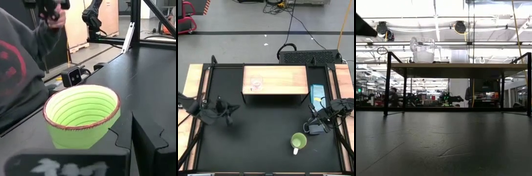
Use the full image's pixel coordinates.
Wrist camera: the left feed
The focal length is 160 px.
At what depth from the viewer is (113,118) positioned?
0.165 metres

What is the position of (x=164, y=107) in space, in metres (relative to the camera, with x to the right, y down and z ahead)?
(0.164, 0.043, 0.316)

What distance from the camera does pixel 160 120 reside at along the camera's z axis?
28.9 cm

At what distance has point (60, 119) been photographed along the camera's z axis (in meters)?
0.210

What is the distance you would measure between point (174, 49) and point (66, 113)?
1.942 ft

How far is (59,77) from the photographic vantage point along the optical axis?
2.727 m

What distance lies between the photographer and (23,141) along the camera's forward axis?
0.996ft

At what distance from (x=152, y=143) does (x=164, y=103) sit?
1.004ft

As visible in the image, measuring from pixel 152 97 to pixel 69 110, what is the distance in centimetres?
22.4

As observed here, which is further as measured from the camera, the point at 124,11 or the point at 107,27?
the point at 124,11

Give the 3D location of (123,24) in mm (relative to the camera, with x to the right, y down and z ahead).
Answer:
(984, -1784, 4332)

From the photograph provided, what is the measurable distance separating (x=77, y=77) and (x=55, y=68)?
265.9cm

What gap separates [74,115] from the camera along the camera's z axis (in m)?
0.229

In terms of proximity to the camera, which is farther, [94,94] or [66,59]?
[66,59]

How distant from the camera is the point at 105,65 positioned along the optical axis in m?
0.561

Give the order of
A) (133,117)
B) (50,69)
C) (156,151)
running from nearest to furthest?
1. (156,151)
2. (133,117)
3. (50,69)

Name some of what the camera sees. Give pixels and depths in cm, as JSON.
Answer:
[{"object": "green mug", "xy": [82, 115], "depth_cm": 23.8}]

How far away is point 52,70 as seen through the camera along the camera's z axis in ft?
9.765
